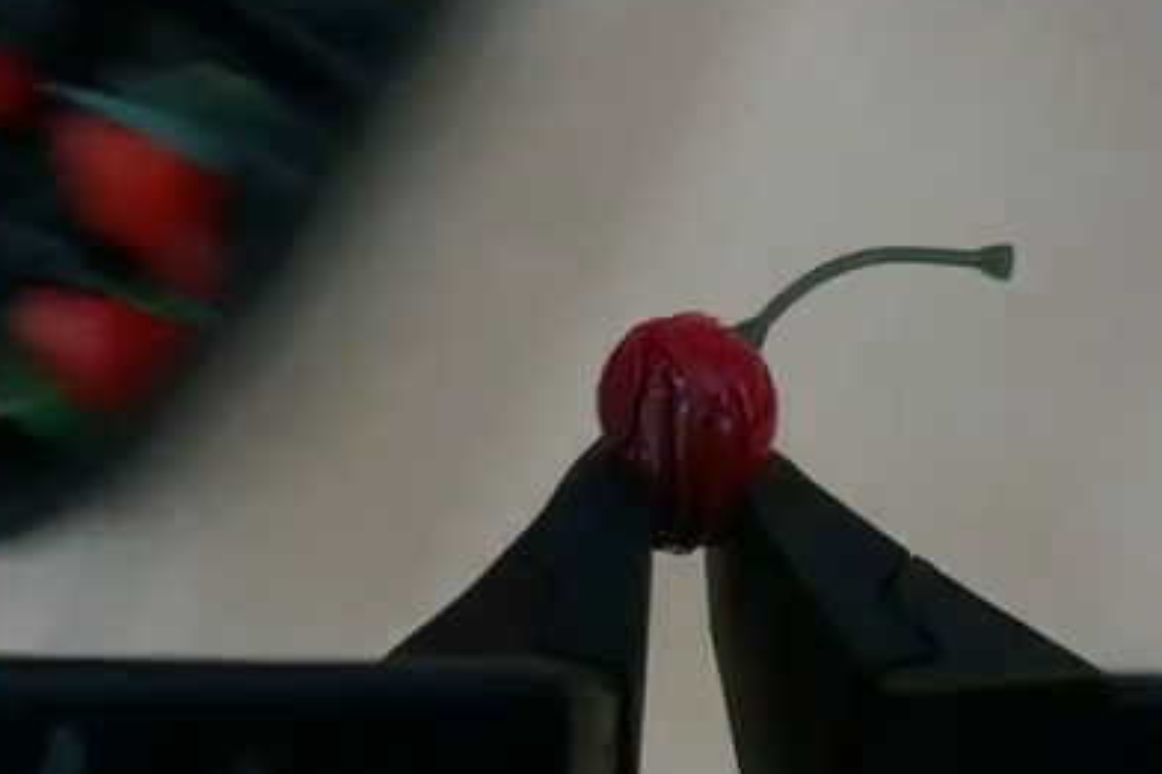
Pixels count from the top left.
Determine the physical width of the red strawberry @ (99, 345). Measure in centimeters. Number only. 2.2
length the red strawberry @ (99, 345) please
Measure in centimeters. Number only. 3.8
